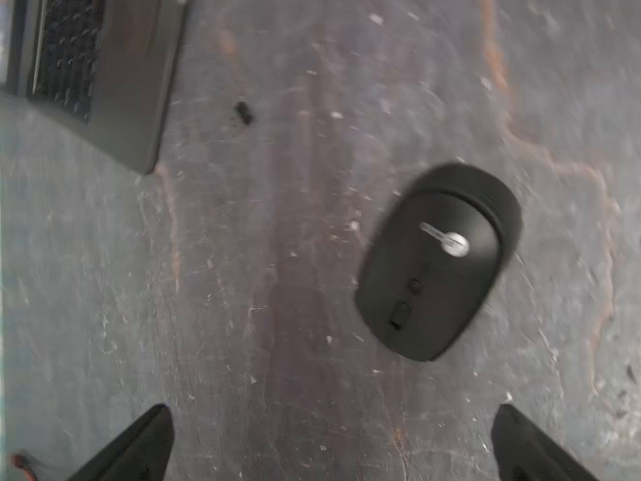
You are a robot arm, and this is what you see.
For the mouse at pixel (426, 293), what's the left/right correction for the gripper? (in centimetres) My estimate is 5 cm to the right.
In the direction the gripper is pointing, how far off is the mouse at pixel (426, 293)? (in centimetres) Estimated 7 cm.
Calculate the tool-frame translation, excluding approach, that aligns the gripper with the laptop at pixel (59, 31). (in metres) Move the gripper 0.26 m to the left and 0.12 m up.
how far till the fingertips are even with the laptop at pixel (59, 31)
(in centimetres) I'd say 30 cm.
